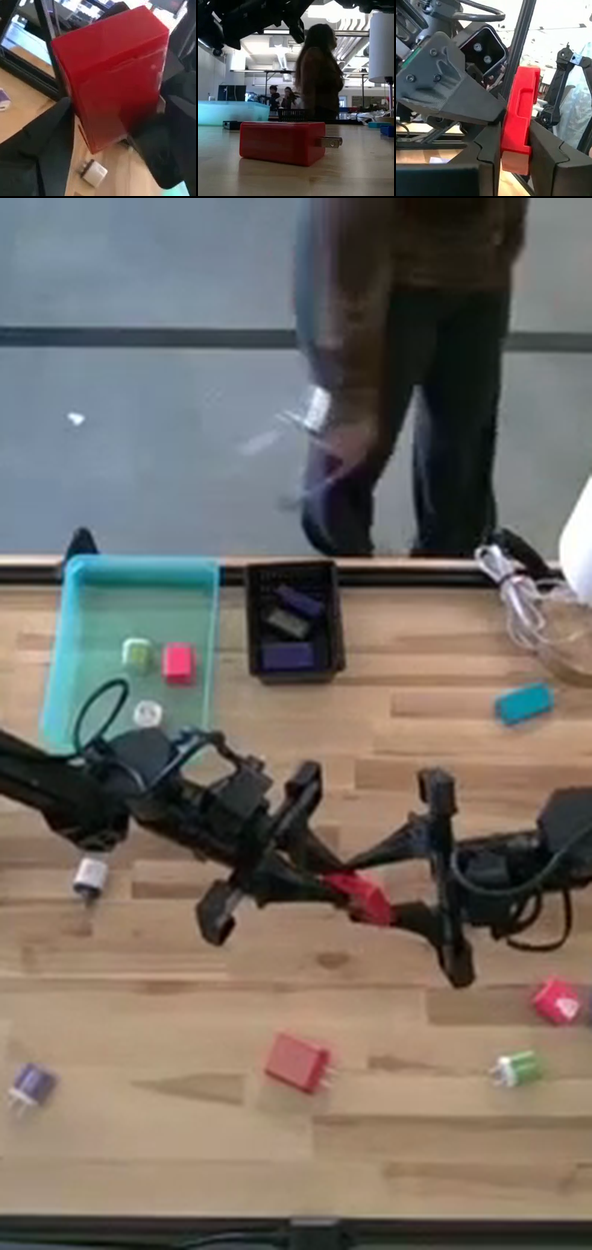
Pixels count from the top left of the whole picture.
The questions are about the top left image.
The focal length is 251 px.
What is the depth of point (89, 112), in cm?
9.0
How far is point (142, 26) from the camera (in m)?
0.080
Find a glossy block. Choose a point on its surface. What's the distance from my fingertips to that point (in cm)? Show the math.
Where the fingertips would meet: at (125, 105), depth ~ 10.9 cm
Glossy block: at (115, 78), depth ~ 8.2 cm
Ahead = object depth - fingertip depth = 8.2 - 10.9 = -2.7 cm
Right of the fingertips ~ -0.6 cm
Down from the fingertips ~ -1.4 cm
Total distance = sqrt(ahead**2 + right**2 + down**2) = sqrt((-2.7)**2 + (-0.6)**2 + (-1.4)**2) = 3.1 cm
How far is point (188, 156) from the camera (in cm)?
8.4
